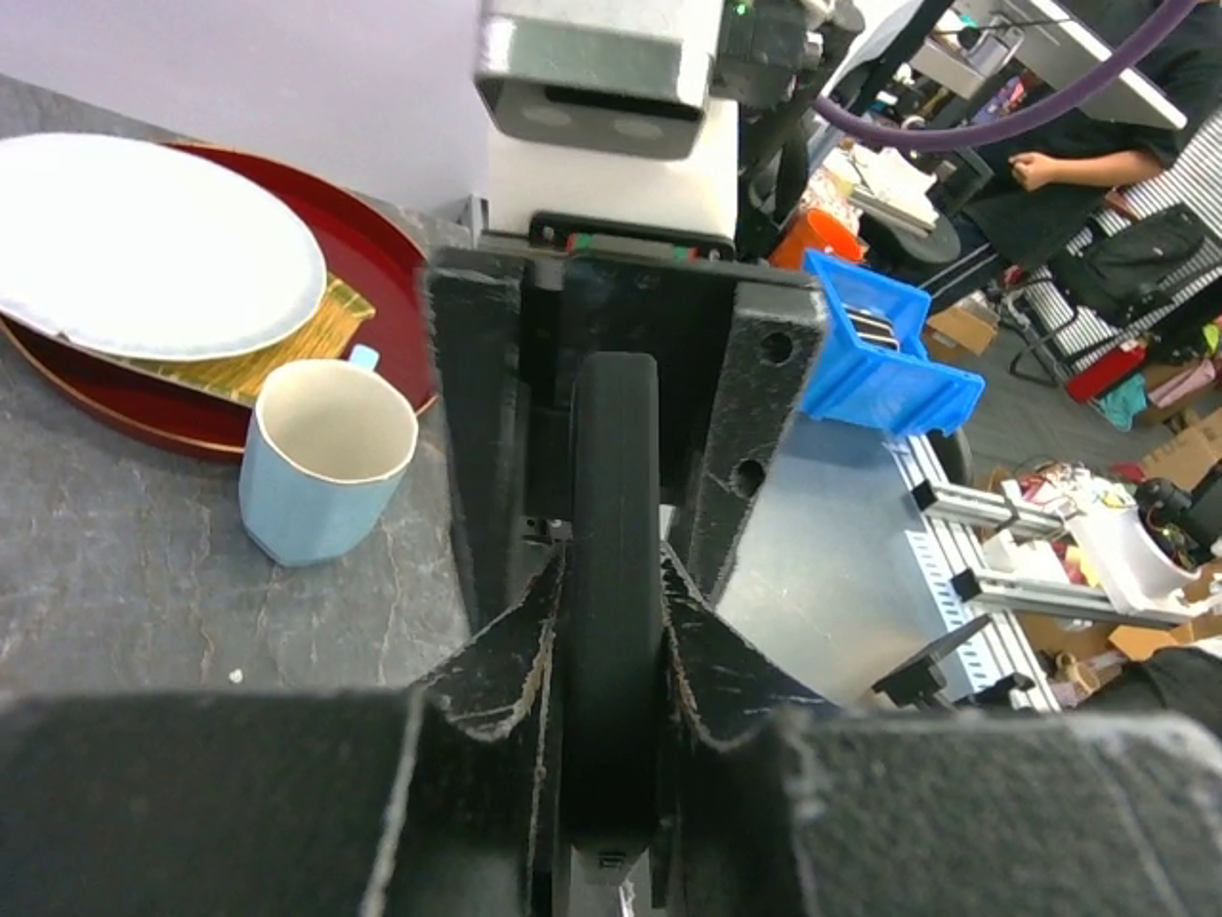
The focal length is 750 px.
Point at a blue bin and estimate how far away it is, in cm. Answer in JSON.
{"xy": [898, 392], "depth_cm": 82.7}
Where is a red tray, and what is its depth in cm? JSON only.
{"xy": [176, 419], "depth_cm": 45.4}
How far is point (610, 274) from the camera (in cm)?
17.0
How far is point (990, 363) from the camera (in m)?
3.704
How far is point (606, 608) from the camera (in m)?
0.097
